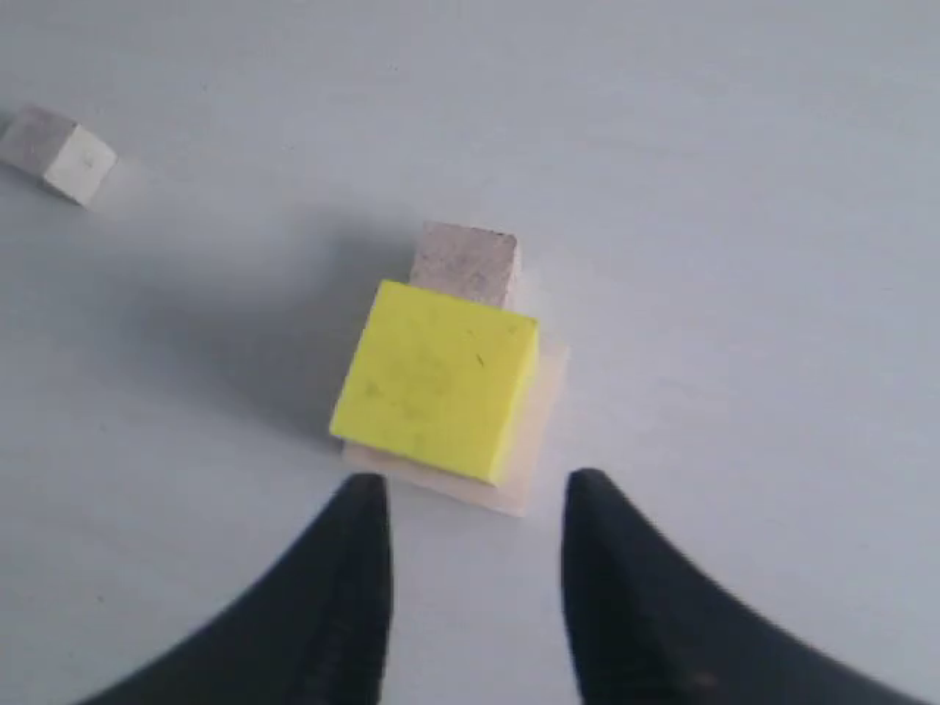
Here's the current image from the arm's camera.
Prompt: If the smallest pale cube seen at x=47, y=146 were in the middle of the frame, which direction, right or left, would the camera turn to put the bright yellow cube seen at x=442, y=367 there instead?
Response: Right.

Prompt: If a laser dot intended for the smallest pale cube seen at x=47, y=146 fell on the bright yellow cube seen at x=442, y=367, would the dot be off to the right or left of where it should be?
Response: Right.

Prompt: Would the camera flash's light be stronger by the time it reached the bright yellow cube seen at x=442, y=367 than at the smallest pale cube seen at x=47, y=146?
Response: Yes.

Prompt: If the items were listed from top to bottom as they appear in the image, would the bright yellow cube seen at x=442, y=367 come after the smallest pale cube seen at x=47, y=146?
Response: Yes.

